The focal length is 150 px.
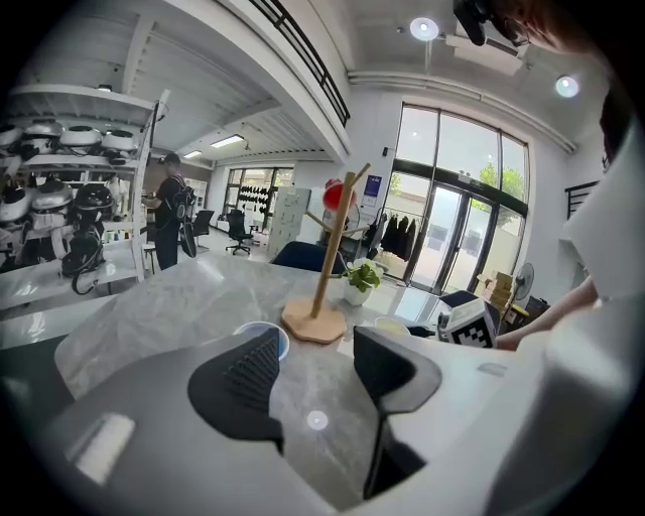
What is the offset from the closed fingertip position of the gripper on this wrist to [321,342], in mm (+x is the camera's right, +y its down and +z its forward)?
(1, 127, 173)

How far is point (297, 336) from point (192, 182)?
6576 millimetres

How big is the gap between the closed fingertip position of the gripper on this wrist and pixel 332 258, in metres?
0.21

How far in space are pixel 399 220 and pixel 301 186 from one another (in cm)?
250.4

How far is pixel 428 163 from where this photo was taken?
8.819 feet

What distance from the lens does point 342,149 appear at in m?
2.87

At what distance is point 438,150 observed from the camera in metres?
2.53

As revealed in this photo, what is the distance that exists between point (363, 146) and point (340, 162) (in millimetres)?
681

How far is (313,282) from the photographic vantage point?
1.853ft

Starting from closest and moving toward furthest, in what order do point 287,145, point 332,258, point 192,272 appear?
point 332,258, point 192,272, point 287,145

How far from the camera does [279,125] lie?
7.930 ft

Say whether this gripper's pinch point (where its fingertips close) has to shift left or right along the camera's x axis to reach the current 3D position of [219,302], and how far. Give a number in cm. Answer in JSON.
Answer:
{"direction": "left", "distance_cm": 24.2}

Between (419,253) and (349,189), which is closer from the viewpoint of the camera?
(349,189)

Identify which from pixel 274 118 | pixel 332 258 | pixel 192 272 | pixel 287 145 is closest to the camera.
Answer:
pixel 332 258

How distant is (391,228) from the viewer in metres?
2.80

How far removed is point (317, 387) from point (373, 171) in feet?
12.15

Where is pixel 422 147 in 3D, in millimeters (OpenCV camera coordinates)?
(2448, -2471, 2676)

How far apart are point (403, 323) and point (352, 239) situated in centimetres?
296.7

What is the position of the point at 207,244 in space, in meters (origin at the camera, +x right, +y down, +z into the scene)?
(-2.999, -0.253, 3.598)

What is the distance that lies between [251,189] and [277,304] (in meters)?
5.31

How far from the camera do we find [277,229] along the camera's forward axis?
3653 mm

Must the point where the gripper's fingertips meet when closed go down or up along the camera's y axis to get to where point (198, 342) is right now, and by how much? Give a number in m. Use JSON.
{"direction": "down", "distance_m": 0.101}

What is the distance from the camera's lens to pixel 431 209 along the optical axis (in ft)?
9.32

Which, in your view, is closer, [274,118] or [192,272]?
[192,272]

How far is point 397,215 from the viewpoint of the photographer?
2.88 metres

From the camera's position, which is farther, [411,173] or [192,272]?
[411,173]

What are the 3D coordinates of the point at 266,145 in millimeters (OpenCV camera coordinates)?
(-1353, -2886, 3432)
